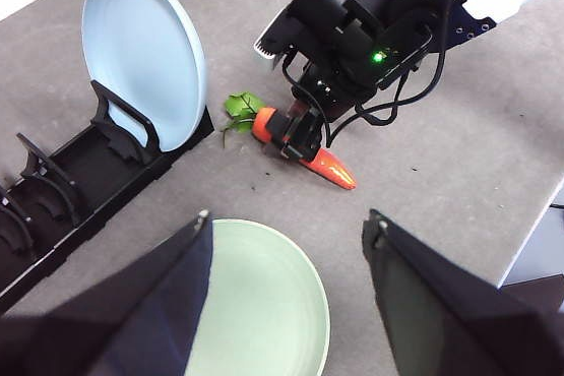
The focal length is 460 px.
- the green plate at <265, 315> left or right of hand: Left.
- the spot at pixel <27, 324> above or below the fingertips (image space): Below.
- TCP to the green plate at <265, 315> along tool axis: 22 centimeters.
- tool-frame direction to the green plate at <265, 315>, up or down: Down.
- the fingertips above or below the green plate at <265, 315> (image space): Above.
